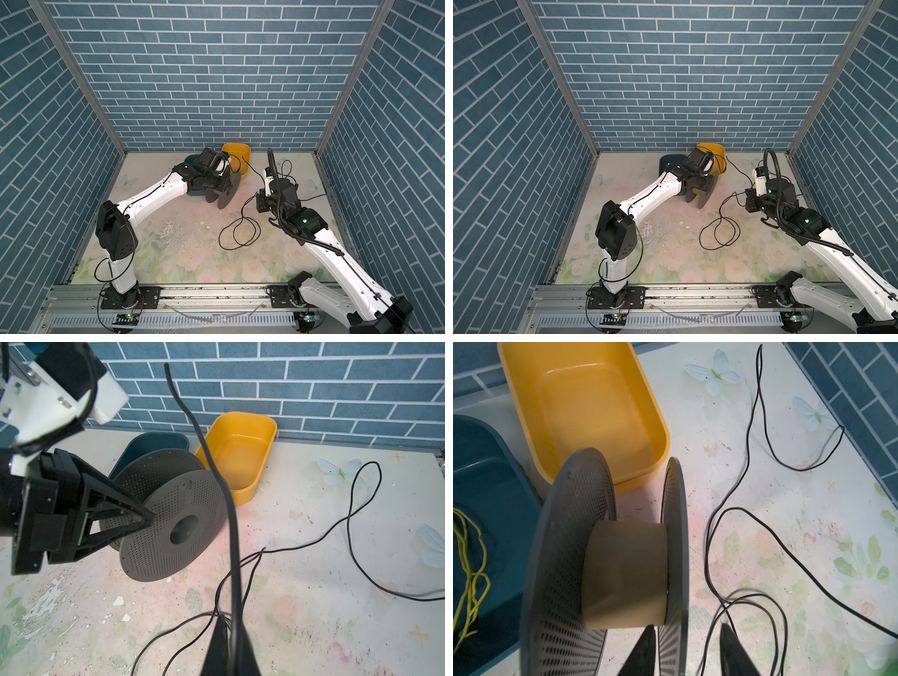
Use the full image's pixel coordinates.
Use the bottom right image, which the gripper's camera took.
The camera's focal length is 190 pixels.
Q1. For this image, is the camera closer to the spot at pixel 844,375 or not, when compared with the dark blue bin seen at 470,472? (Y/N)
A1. N

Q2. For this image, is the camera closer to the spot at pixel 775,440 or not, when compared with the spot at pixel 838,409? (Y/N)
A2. Y

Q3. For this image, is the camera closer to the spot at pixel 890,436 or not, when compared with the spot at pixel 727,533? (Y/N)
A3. N

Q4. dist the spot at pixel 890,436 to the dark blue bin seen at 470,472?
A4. 76.6 cm

